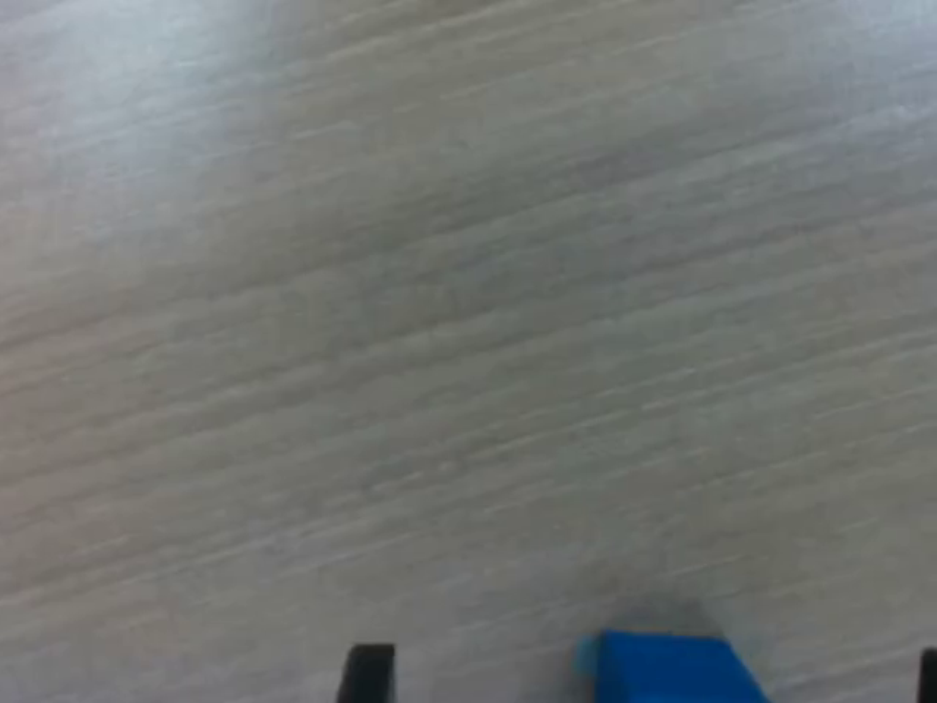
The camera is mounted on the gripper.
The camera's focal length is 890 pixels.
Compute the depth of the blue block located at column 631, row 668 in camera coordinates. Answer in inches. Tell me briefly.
Approximately 6.4 inches.

